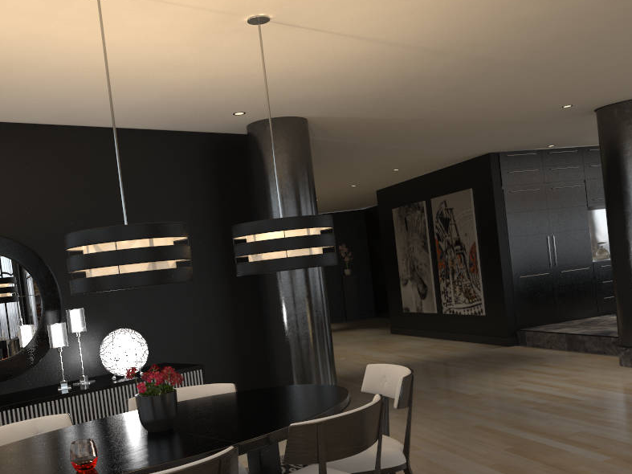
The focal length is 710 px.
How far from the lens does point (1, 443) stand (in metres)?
3.39

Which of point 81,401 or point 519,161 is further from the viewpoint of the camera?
point 519,161

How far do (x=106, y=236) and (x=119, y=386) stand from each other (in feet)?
7.82

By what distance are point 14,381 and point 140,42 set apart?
2.68m

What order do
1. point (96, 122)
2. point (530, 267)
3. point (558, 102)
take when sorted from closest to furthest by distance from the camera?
1. point (96, 122)
2. point (558, 102)
3. point (530, 267)

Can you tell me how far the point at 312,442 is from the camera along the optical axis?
9.21 ft

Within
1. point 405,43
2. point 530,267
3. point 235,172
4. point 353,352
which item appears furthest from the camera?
point 353,352

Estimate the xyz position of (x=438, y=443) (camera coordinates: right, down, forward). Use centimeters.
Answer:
(92, 155, 525)

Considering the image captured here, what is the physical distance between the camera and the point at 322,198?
550 inches

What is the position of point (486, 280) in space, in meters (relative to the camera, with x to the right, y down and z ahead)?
(2.48, 0.64, 10.37)

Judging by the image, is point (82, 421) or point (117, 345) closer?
point (82, 421)

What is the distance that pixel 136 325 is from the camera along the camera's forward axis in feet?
18.8

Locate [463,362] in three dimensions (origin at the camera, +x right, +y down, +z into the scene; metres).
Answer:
(1.88, 1.60, 8.96)

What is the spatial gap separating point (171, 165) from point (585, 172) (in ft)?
22.4

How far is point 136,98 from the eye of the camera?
5.05 metres

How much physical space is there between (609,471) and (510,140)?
5.72 metres

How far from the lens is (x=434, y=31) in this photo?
438cm

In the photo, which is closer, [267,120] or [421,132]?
[267,120]

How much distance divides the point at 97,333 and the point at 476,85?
11.9 feet

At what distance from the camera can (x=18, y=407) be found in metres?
4.47

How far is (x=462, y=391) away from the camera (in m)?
7.11

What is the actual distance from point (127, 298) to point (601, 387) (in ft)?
14.4

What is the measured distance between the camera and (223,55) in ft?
14.2
